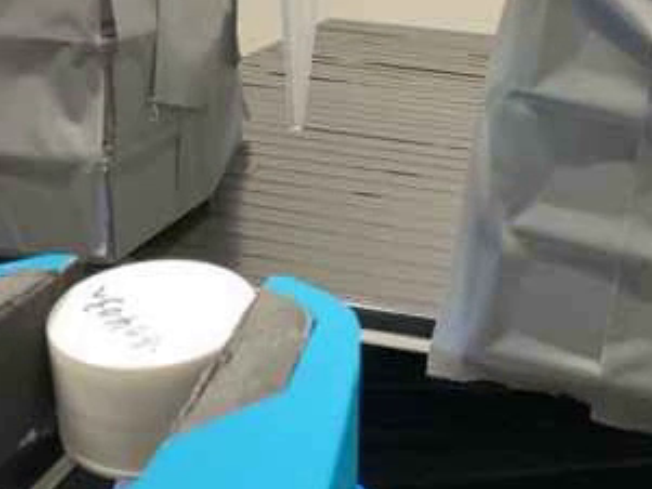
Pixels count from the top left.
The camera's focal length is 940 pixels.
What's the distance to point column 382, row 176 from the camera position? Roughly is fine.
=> 42 centimetres.
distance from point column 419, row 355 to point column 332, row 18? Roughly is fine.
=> 61 centimetres.
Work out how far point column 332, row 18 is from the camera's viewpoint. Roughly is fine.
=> 86 centimetres.
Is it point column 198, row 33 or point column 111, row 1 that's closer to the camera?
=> Point column 111, row 1.
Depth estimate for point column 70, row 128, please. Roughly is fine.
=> 30 centimetres.
